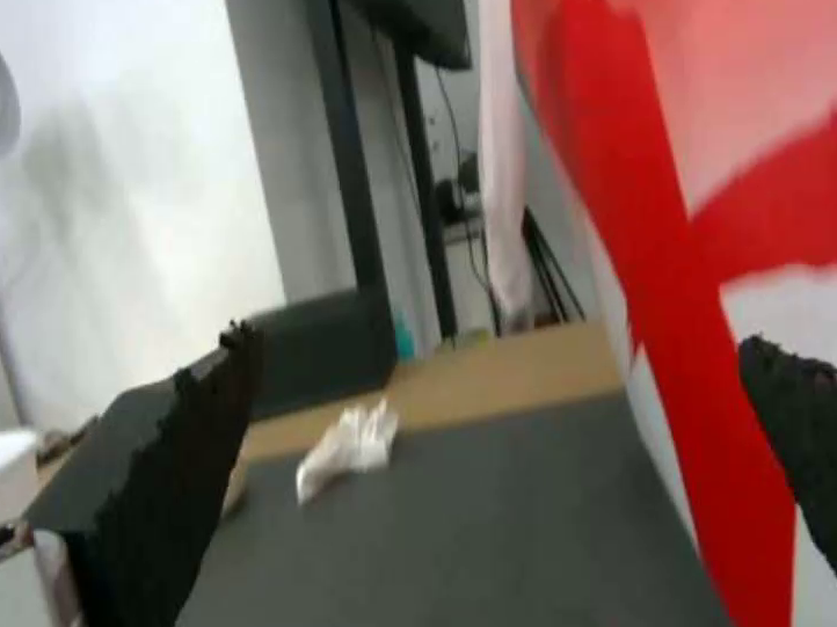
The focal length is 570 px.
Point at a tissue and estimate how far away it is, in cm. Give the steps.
Pixel: (349, 450)
Opposite edges: (297, 469), (398, 422)
Apparent size = sqrt((398 - 297)**2 + (469 - 422)**2) = 111 px
Physical size ~ 9.7 cm
Distance = focal length * physical size / apparent size = 570 * 9.7 / 111 = 49.8 cm
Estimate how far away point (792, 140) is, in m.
0.155
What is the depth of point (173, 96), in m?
0.845
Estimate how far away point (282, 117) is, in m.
0.919
